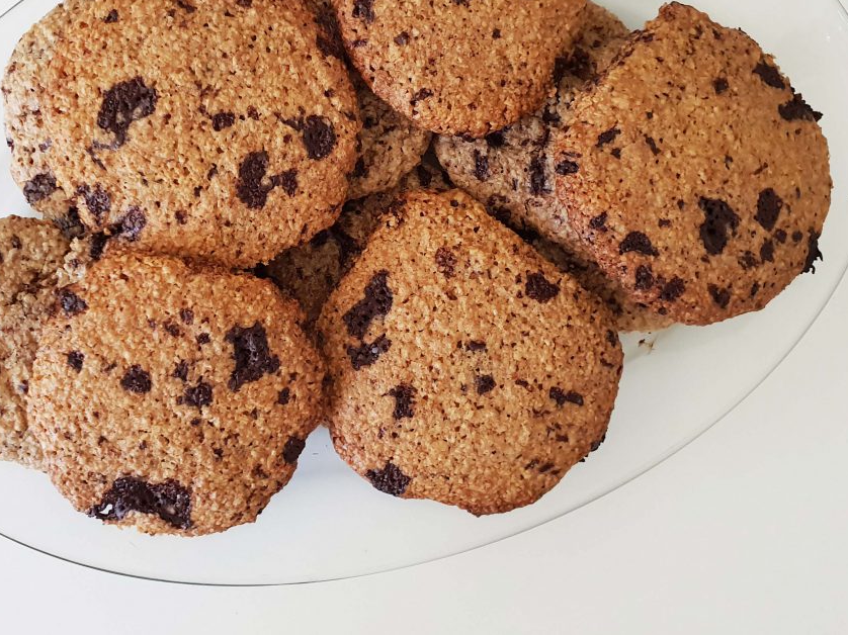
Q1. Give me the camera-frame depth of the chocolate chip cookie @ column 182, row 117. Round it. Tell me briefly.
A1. About 27 cm.

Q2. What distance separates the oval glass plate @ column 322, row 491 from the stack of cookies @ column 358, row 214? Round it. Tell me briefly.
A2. It's about 8 cm.

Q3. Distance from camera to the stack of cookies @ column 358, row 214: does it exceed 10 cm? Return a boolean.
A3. true

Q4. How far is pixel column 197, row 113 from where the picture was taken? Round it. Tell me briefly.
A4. About 27 cm.

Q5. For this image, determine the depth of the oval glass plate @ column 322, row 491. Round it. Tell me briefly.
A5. Close to 30 cm.

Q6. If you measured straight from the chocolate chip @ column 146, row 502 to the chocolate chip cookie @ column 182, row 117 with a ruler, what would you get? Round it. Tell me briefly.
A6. Best guess: 9 cm.

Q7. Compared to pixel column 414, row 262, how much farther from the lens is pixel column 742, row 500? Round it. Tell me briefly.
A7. Roughly 7 cm.

